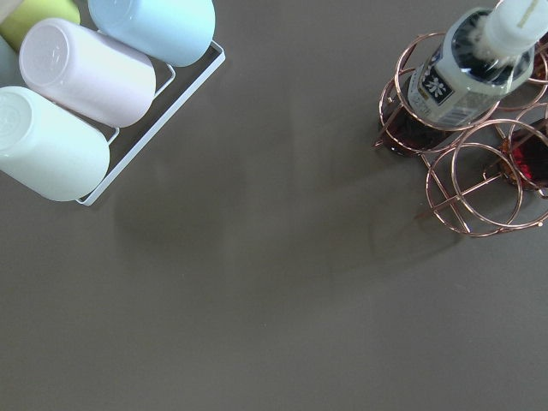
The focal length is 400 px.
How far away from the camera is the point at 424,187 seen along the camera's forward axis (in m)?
0.424

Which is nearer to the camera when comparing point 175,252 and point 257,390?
point 257,390

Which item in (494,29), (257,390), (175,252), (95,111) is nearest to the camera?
(494,29)

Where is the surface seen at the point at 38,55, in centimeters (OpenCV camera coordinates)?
(-17.2, -11.1, 28.9)

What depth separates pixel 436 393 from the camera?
0.388 metres

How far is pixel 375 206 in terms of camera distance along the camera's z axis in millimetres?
422

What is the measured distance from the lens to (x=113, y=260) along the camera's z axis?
1.383 ft

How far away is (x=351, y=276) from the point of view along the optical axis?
1.346 feet

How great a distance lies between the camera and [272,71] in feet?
1.484

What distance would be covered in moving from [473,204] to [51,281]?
0.452 m

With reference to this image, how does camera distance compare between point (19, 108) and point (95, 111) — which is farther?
point (95, 111)

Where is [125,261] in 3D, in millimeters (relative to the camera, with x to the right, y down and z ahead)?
(-157, 57, 421)

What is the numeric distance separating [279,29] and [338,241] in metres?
0.254

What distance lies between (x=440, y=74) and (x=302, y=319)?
25.9 cm

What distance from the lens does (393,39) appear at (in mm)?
454

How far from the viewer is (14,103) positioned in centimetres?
27.5

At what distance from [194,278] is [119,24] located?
0.801 ft

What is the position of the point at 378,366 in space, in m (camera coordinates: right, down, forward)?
(0.102, 0.157, 0.394)

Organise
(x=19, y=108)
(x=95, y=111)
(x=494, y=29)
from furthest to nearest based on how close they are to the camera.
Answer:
(x=95, y=111)
(x=19, y=108)
(x=494, y=29)

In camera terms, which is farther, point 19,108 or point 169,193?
point 169,193

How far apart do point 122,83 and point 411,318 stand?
0.345 meters

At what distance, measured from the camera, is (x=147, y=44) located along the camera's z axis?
1.066ft

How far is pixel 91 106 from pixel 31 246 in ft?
0.660
